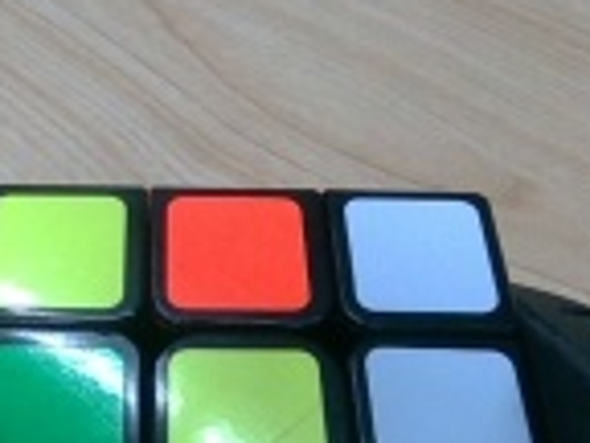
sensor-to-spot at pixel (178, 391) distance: 74 millimeters
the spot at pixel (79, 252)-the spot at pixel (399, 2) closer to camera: The spot at pixel (79, 252)
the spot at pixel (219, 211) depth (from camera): 87 millimeters
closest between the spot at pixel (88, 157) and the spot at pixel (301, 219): The spot at pixel (301, 219)
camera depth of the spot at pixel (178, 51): 194 millimeters
